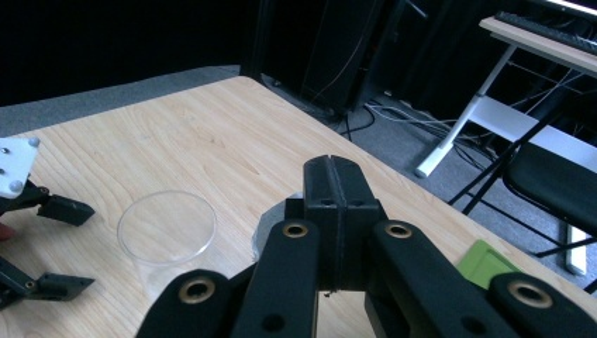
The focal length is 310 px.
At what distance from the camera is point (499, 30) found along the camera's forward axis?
115.6 cm

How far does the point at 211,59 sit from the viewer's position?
1738 mm

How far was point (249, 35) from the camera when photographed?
4.777ft

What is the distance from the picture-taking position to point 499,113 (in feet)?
5.16

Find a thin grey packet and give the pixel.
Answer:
[268, 224]

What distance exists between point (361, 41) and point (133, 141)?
4.087ft

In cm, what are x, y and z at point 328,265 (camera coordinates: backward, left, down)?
(-8.2, -0.8, 2.6)

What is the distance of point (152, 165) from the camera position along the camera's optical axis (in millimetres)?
399

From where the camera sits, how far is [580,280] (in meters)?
1.30

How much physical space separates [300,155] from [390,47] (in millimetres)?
1366

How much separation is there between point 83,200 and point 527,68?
2008mm

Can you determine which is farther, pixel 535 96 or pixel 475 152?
pixel 475 152

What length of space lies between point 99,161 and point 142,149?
0.05m

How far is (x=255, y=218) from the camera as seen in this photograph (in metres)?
0.37

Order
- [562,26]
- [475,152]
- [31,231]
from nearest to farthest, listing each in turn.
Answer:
[31,231] < [562,26] < [475,152]

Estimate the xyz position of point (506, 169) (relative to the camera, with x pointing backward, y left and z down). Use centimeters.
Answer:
(-98.8, -67.7, 0.4)

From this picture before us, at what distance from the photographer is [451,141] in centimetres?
178.6

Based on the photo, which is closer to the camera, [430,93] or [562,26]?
[562,26]
